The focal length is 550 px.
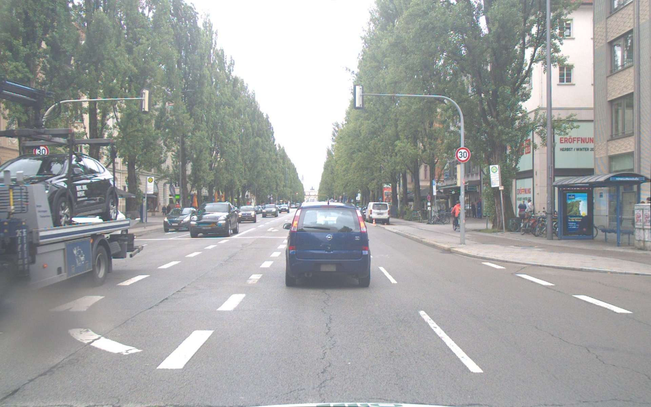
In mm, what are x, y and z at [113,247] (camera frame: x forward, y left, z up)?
(11628, 4613, -965)

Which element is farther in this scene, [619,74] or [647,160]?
[619,74]

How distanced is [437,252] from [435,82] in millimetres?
15078

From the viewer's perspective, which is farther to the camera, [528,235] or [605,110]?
[605,110]

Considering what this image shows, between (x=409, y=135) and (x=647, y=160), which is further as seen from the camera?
(x=409, y=135)

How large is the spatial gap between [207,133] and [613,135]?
57.3 meters

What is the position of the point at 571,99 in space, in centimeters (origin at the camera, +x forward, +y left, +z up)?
(4269, -1875, 749)

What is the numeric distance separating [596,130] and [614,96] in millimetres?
2609

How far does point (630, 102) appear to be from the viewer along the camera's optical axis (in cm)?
3356

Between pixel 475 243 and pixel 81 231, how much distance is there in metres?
16.4

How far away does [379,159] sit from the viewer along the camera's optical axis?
6149cm

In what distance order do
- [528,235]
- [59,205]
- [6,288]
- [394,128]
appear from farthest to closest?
[394,128]
[528,235]
[59,205]
[6,288]

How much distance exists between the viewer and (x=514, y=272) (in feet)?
43.4

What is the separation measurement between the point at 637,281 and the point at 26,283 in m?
11.8

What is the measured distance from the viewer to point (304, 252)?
32.7ft

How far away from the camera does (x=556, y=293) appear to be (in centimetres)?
1009

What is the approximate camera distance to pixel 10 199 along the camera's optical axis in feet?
28.1

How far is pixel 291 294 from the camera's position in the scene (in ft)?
32.0

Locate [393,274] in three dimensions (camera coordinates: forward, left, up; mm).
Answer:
(12656, -1439, -1637)

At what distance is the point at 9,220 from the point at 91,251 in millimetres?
2007

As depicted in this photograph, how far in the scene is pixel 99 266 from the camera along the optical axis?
10.6 meters

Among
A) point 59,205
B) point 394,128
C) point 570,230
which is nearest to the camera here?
point 59,205

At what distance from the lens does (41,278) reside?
27.4ft
